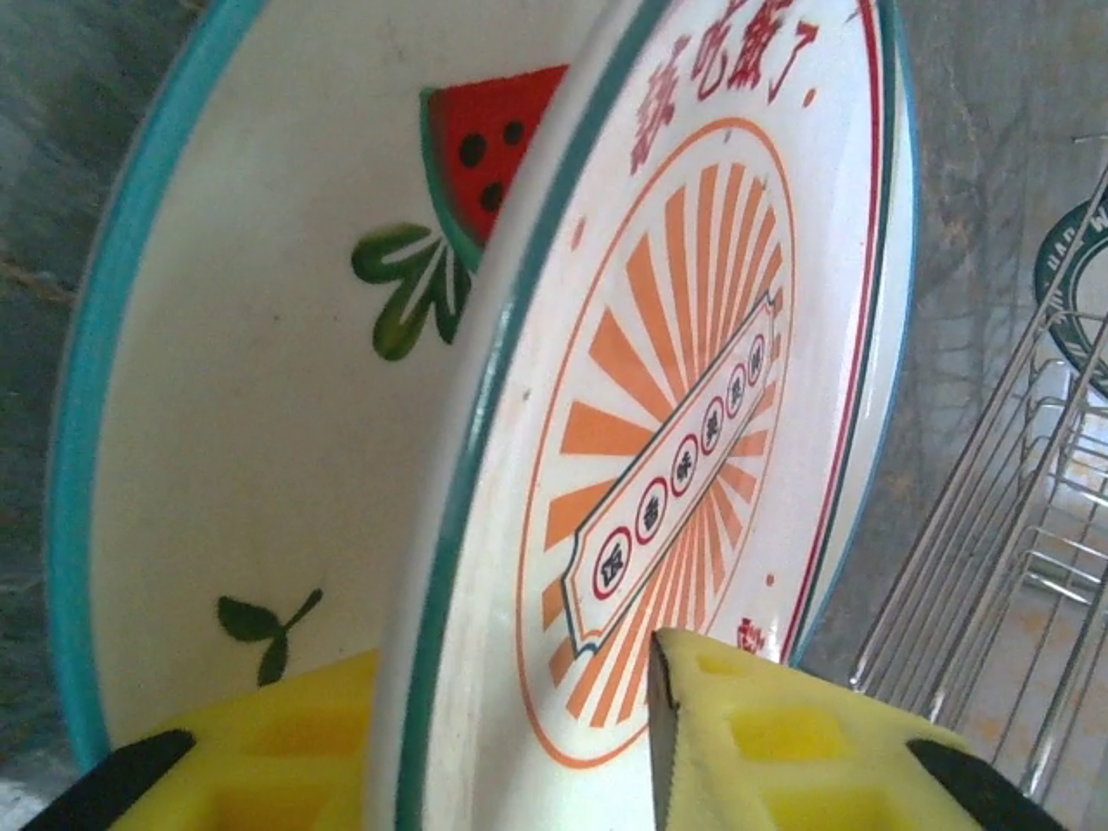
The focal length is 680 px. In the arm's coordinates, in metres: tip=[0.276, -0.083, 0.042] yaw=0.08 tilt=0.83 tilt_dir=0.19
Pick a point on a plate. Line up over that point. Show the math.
Plate: pixel (283, 293)
Going straight down, the gripper lands at: (441, 596)
Gap right in the image ≈ -0.019 m
Gap up in the image ≈ 0.053 m
Image right, in the arm's axes = (cos(yaw), sin(yaw)) = (cos(0.08), sin(0.08)) = (0.997, 0.080)
Image up, in the arm's axes = (-sin(yaw), cos(yaw)) = (-0.080, 0.997)
Move = gap right * image right + gap up * image up = -0.019 * (0.997, 0.080) + 0.053 * (-0.080, 0.997) = (-0.023, 0.051) m
New position = tip + move = (0.276, -0.083) + (-0.023, 0.051) = (0.253, -0.032) m
Length of the move = sqrt((-0.023)^2 + 0.051^2) = 0.056 m
Lined up already (within 0.02 m)? 0.056 >= 0.02, so no
